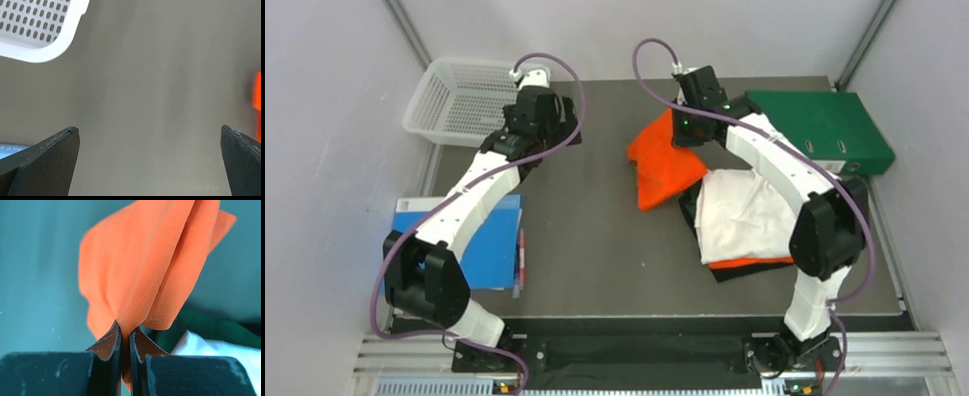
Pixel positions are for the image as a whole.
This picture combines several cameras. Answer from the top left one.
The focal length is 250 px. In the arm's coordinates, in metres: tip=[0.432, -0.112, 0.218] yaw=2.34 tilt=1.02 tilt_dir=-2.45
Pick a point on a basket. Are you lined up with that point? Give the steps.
Basket: at (6, 0)
Spot straight below the gripper: (133, 135)
Error right in the picture ~ -0.181 m
Error up in the picture ~ 0.186 m
Picture right, in the arm's axes = (cos(yaw), sin(yaw)) = (cos(2.34), sin(2.34)) = (-0.696, 0.718)
Picture up, in the arm's axes = (-sin(yaw), cos(yaw)) = (-0.718, -0.696)
Move = error right * picture right + error up * picture up = -0.181 * (-0.696, 0.718) + 0.186 * (-0.718, -0.696) = (-0.008, -0.259) m
Target = tip + move = (0.432, -0.112) + (-0.008, -0.259) = (0.424, -0.371) m
Distance to move = sqrt((-0.008)**2 + (-0.259)**2) = 0.259 m
Lined up (within 0.02 m)? 0.259 >= 0.02, so no
